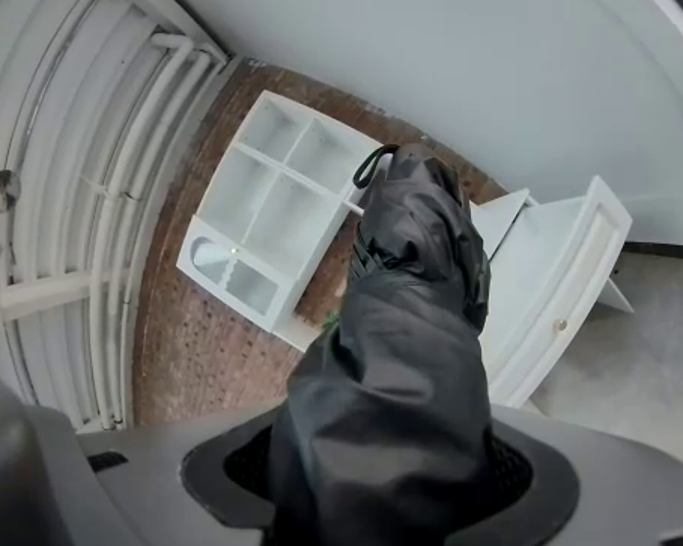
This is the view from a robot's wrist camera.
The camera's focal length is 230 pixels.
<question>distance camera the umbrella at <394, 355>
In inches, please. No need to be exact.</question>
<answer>about 3 inches</answer>
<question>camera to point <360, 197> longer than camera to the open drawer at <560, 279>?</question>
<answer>yes</answer>
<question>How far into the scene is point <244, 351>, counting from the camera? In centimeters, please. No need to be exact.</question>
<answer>about 156 centimeters</answer>
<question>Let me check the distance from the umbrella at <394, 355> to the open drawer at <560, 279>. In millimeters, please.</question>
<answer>about 465 millimeters</answer>
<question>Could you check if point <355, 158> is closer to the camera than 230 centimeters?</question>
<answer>yes</answer>
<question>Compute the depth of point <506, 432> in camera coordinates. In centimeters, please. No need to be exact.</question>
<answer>about 6 centimeters</answer>
